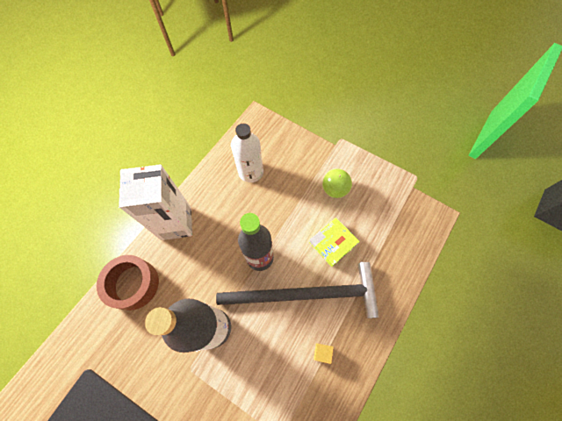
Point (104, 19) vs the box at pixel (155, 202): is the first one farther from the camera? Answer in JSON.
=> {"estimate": true}
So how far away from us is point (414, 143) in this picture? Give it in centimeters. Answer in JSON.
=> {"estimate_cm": 175.9}
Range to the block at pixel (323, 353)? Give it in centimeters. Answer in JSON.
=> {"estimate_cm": 60.0}
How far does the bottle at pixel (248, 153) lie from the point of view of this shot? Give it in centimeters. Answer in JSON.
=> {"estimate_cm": 65.5}
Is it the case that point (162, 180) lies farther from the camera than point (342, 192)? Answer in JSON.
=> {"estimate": false}
